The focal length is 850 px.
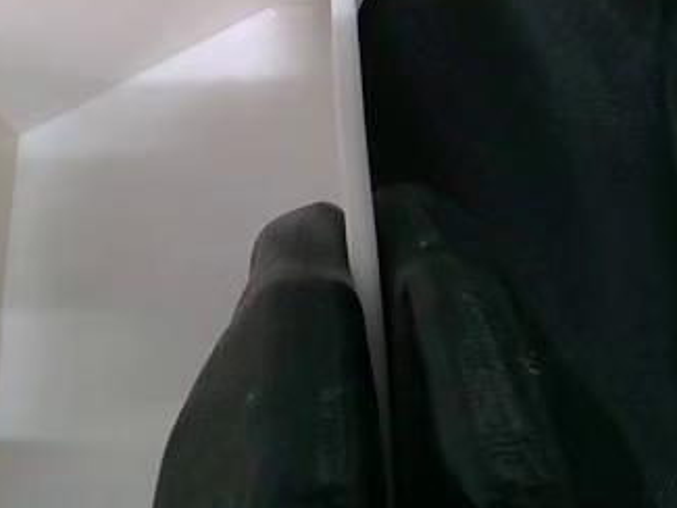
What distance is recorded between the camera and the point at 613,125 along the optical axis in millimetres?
132

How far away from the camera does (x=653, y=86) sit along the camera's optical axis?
13.4cm

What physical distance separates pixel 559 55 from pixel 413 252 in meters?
0.078

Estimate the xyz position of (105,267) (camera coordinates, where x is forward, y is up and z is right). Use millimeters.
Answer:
(142, -2, -40)

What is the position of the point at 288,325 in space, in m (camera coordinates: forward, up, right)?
(0.069, -0.006, -0.004)

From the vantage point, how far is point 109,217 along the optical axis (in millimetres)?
145

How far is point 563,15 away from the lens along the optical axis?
0.141 m

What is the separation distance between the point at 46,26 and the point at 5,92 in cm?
1.9

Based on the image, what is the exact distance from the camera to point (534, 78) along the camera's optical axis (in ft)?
0.450

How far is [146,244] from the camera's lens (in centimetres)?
14.2

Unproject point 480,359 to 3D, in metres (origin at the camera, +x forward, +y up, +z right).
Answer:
(0.063, -0.007, 0.010)

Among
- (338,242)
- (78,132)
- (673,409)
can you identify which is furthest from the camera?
(78,132)

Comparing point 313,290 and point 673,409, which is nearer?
point 313,290

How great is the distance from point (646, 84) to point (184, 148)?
77mm

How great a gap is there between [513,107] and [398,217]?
65 mm

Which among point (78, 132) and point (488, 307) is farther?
point (78, 132)

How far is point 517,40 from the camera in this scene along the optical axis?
140 mm

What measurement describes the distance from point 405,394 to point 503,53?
8.7 cm

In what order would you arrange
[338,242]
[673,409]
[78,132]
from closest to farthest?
1. [338,242]
2. [673,409]
3. [78,132]

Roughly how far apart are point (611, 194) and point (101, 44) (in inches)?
3.48

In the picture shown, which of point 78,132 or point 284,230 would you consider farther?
point 78,132

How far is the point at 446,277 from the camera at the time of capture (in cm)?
6.9

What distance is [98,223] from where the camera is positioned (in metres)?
0.145
